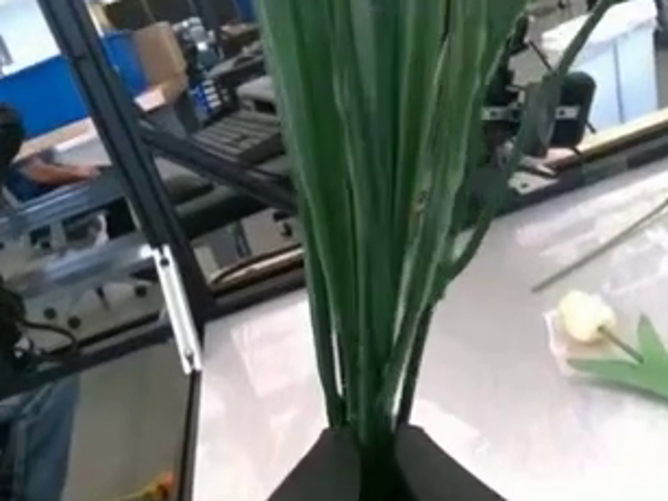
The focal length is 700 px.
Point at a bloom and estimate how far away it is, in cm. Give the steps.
Pixel: (586, 314)
Endpoints: (564, 297), (601, 334)
Apparent size = sqrt((601 - 564)**2 + (334 - 297)**2) = 52 px
True size ~ 4.0 cm
Depth = focal length * true size / apparent size = 700 * 4.0 / 52 = 53.8 cm
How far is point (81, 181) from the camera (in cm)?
301.4
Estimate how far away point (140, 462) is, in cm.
221.9
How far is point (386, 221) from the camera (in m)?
0.098
